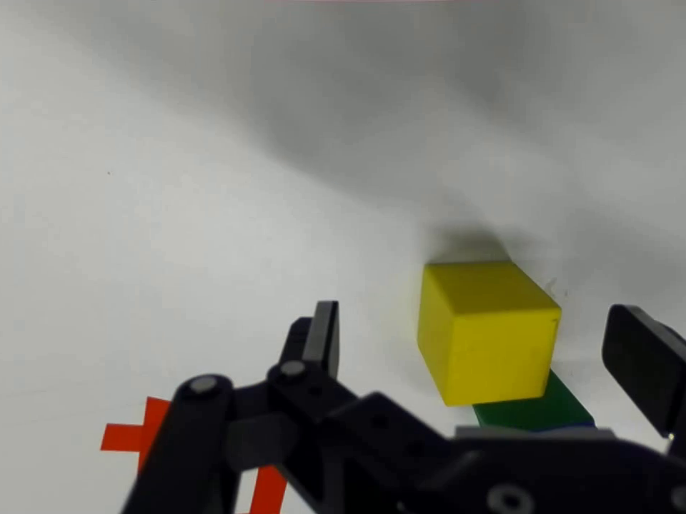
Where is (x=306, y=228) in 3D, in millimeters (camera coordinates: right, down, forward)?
(-17, -14, 232)

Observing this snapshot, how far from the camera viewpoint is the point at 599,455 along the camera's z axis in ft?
0.262

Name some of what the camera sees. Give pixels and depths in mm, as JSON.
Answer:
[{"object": "yellow cube", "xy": [501, 353], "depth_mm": 213}]

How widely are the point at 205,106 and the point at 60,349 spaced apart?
136mm

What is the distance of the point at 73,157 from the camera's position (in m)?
0.207

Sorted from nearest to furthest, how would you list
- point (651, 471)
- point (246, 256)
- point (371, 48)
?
point (651, 471) → point (371, 48) → point (246, 256)

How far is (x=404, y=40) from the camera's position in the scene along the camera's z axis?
204mm

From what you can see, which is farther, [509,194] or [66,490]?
[66,490]

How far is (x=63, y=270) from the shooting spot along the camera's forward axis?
0.226 meters

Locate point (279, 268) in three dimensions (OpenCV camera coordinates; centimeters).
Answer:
(-3.0, 0.6, 23.8)

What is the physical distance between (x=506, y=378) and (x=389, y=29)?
0.161m

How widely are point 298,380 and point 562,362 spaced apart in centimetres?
22.7

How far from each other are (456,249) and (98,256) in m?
0.168

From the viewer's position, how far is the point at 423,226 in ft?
0.784

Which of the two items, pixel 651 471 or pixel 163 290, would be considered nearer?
pixel 651 471

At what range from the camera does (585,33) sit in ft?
0.692

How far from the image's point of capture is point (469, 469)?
0.245 ft

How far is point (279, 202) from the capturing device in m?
0.225
